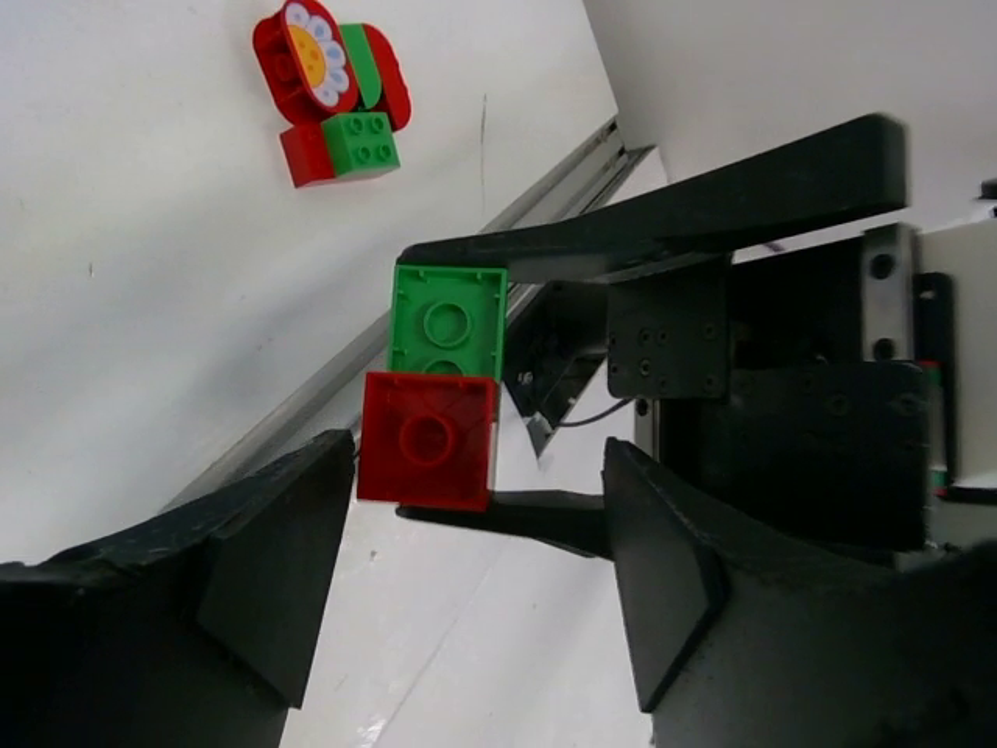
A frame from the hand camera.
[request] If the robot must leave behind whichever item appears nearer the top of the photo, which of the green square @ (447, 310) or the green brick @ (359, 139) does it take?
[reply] The green square
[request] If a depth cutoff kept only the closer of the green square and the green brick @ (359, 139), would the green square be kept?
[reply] Yes
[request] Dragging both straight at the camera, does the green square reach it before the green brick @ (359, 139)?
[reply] Yes
